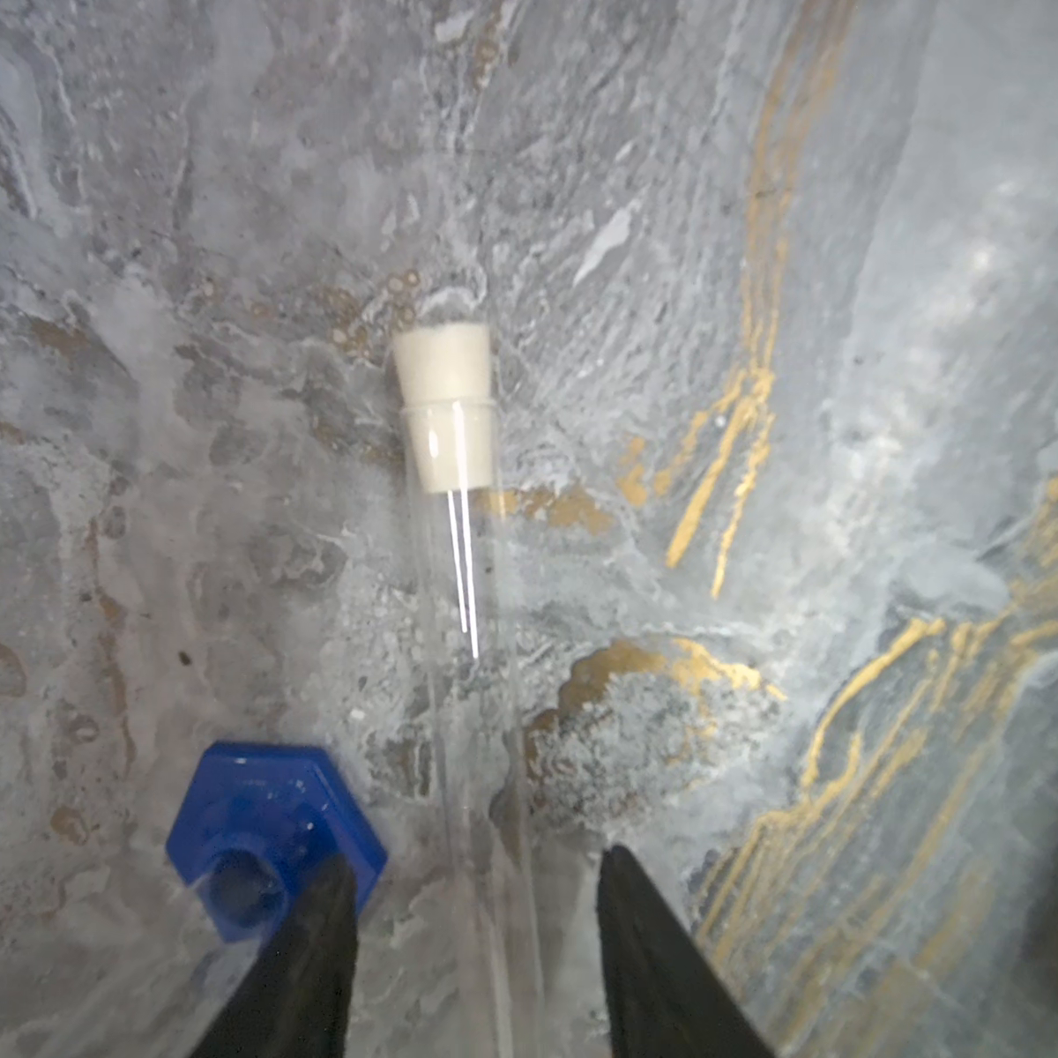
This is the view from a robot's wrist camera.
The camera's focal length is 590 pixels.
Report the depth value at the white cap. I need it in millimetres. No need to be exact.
94 millimetres
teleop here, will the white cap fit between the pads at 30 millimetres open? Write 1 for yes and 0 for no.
1
